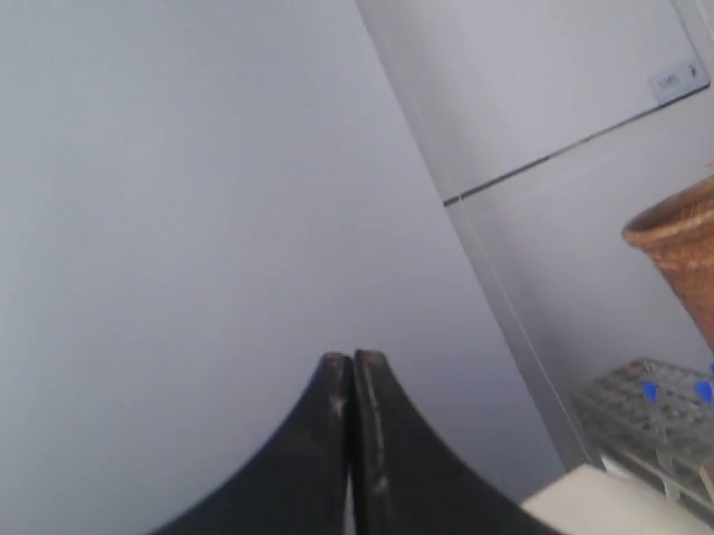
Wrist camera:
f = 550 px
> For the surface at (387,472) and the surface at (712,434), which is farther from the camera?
the surface at (712,434)
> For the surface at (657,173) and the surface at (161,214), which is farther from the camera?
the surface at (657,173)
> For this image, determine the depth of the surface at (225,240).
95.1 cm
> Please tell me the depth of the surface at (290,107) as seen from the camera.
99.7 cm
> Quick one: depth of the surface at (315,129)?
100.7 cm
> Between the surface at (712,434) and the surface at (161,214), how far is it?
80.8 cm
